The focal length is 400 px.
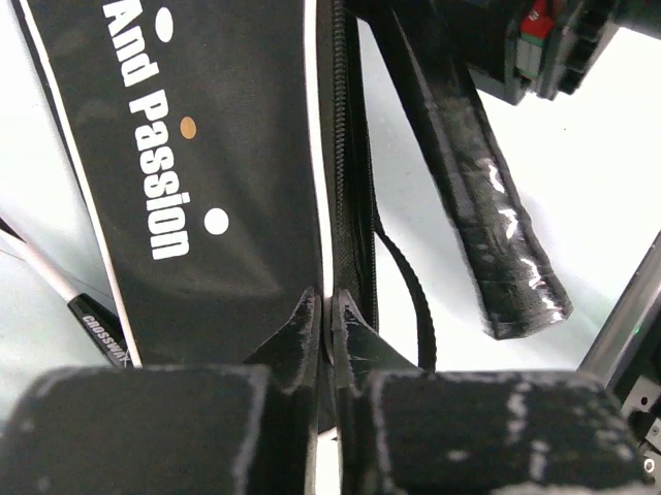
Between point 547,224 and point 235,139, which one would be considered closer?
point 235,139

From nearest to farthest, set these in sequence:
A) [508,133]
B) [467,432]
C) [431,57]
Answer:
1. [467,432]
2. [431,57]
3. [508,133]

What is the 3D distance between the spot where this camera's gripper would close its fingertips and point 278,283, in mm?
23

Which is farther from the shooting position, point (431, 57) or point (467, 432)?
point (431, 57)

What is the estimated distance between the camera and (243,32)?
15.0 centimetres

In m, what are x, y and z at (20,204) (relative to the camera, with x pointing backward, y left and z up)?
(-0.176, 0.142, 0.018)

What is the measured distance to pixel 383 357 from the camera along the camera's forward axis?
8.3 centimetres

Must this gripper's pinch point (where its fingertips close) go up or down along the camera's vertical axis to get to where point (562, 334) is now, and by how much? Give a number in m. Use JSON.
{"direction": "down", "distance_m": 0.041}

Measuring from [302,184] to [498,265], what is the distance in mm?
75

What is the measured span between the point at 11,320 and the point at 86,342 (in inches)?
1.25

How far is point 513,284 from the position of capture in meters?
0.127

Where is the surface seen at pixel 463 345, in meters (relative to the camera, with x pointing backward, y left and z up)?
(-0.236, -0.076, -0.060)

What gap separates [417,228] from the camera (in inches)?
8.95

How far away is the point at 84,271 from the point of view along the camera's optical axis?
18.3 centimetres

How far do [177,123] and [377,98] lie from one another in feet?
0.356

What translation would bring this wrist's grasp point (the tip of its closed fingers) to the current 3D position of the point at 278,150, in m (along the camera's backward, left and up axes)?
(-0.004, 0.020, 0.055)

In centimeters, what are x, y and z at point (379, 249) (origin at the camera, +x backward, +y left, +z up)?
(-22.0, -2.4, -0.2)

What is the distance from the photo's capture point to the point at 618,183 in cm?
27.9

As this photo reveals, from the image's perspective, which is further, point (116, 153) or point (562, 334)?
point (562, 334)

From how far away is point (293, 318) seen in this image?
4.36 inches

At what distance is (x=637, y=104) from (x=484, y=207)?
0.246 metres

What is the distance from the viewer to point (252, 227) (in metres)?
0.159

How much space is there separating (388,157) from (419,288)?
2.98 inches

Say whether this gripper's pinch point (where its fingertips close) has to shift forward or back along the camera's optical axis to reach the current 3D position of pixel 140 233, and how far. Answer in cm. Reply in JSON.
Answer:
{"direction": "forward", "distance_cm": 2.0}

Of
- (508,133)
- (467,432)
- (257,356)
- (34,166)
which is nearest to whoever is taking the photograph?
(467,432)

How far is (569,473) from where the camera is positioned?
29 mm

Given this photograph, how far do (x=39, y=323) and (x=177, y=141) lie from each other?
10.5 centimetres
